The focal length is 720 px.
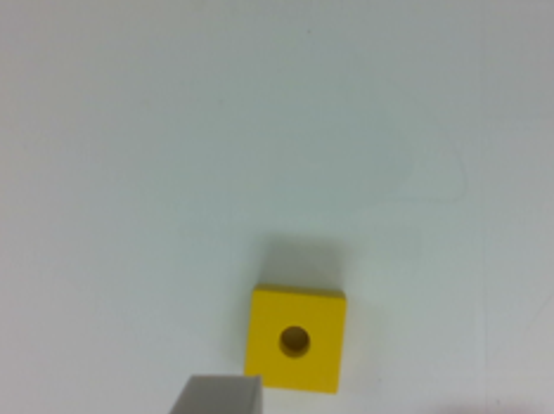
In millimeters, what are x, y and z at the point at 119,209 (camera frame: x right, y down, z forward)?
(-86, 1, 399)

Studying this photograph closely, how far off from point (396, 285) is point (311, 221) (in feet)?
0.191

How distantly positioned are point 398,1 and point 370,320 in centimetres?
17.4

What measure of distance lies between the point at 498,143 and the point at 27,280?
0.266 meters

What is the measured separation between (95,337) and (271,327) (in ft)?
0.330

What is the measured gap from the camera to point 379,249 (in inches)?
15.51

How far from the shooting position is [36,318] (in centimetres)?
40.1

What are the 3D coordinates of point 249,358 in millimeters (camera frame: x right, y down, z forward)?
(-14, 77, 369)

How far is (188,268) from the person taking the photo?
39.8 centimetres

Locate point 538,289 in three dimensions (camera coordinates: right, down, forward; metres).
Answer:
(0.142, 0.045, 0.391)

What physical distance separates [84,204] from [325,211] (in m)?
0.131

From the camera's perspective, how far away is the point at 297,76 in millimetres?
394

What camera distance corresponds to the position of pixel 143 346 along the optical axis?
1.310 feet

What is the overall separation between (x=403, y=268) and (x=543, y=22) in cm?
15.2

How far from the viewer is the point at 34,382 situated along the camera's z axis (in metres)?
0.401

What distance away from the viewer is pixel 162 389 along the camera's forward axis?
1.309 feet

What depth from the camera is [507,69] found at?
0.390 metres

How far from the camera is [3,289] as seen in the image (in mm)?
401
